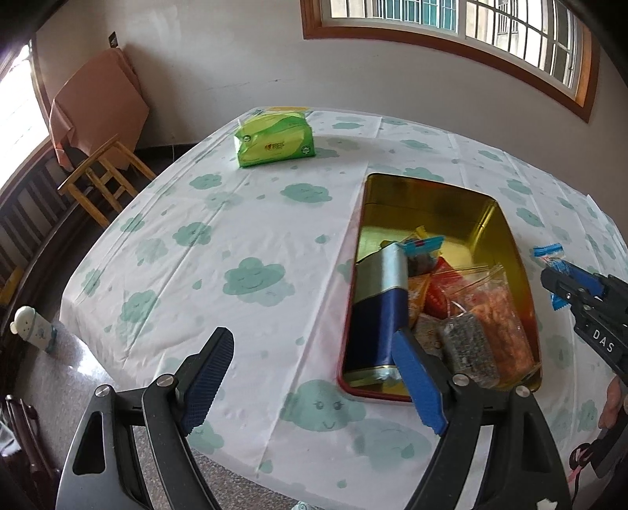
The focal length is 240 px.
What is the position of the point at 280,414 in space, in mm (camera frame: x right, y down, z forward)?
(-26, 120, 169)

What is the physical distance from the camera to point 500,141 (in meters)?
0.817

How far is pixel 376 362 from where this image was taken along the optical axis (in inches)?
5.93

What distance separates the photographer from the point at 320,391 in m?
0.180

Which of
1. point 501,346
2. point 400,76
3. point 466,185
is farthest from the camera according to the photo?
point 400,76

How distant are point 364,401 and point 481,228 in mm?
263

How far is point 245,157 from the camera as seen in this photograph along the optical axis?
0.365 m

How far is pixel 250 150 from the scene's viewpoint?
0.358 metres

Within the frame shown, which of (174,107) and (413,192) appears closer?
(413,192)

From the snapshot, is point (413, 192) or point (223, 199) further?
point (223, 199)

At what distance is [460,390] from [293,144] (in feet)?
1.281

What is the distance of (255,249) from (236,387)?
6.01 inches

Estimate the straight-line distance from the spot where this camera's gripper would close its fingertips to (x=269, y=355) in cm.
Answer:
9.0

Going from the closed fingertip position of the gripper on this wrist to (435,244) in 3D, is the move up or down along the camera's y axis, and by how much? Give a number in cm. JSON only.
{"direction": "up", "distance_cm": 5.5}

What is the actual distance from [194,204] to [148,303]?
0.565 ft

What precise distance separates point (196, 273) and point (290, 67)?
129.3 cm

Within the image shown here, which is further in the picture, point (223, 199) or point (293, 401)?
point (223, 199)

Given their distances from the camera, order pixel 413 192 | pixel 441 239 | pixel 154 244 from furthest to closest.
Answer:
pixel 154 244 → pixel 413 192 → pixel 441 239

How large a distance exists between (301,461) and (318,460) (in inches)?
0.54

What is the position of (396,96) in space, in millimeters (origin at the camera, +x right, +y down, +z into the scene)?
(408, -832, 915)

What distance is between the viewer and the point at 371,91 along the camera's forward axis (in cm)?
94.6

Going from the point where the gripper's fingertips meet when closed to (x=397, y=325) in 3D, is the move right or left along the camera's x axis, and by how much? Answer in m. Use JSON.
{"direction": "right", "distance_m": 0.059}

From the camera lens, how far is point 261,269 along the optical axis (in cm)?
25.6

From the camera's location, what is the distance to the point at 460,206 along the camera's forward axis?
26.3 cm

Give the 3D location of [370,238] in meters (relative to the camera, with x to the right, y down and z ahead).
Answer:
(0.067, -0.032, 0.271)

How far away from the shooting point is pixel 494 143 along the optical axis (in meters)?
0.845

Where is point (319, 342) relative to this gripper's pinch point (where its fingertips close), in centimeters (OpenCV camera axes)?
(0.6, 3.2, 7.5)
